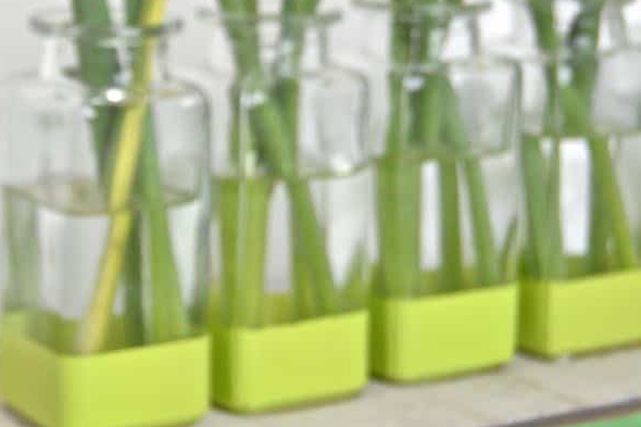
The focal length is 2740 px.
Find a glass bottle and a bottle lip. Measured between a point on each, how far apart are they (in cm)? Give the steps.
Glass bottle: at (100, 211), depth ≈ 69.4 cm
Bottle lip: at (97, 29), depth ≈ 69.6 cm
Difference in the image plane ≈ 4.6 cm
Depth difference = 69.6 − 69.4 = 0.2 cm
Total distance = √(difference in the image plane² + depth difference²) = √(4.6² + 0.2²) = 4.6 cm
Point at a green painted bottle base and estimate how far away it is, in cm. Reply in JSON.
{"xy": [101, 382], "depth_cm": 69.2}
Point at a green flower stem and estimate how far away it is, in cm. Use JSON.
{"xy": [155, 8], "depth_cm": 71.0}
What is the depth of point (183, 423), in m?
0.705
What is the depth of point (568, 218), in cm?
76.9
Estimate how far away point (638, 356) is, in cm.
77.0
